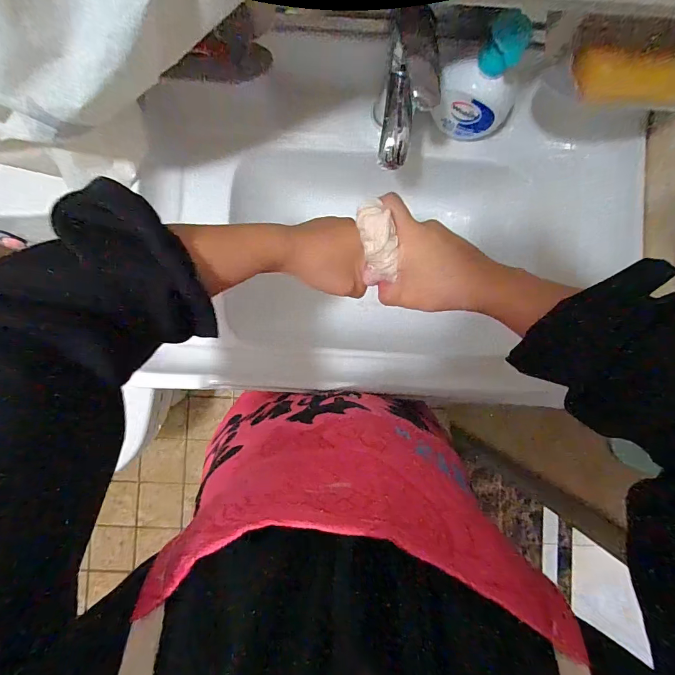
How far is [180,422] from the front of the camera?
50.97 inches

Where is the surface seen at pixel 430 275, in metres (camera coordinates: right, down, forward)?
(0.082, -0.055, 0.340)

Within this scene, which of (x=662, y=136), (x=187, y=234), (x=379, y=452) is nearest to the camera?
(x=187, y=234)

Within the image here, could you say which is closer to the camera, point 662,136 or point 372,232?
point 372,232

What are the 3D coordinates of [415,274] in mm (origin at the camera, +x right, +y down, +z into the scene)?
(70, -56, 342)

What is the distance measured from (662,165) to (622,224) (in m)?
0.087

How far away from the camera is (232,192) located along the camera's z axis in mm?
565

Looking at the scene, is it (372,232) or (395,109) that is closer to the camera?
(372,232)

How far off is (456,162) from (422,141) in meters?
0.062

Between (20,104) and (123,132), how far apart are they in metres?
0.177

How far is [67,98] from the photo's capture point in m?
0.307

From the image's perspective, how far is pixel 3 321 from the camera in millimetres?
204

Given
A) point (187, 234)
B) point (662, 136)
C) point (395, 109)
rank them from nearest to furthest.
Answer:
point (187, 234) → point (395, 109) → point (662, 136)

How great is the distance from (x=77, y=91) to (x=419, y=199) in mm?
473

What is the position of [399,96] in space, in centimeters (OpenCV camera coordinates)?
(7.3, -28.7, 45.6)

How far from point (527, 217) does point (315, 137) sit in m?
0.346

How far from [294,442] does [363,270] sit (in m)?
0.171

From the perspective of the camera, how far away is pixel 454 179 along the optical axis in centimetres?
60.4

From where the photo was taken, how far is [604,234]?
1.758ft

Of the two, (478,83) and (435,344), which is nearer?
(478,83)

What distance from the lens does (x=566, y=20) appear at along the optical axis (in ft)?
1.334

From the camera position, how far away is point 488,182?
1.919 feet

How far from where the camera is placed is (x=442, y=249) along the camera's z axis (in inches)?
13.26
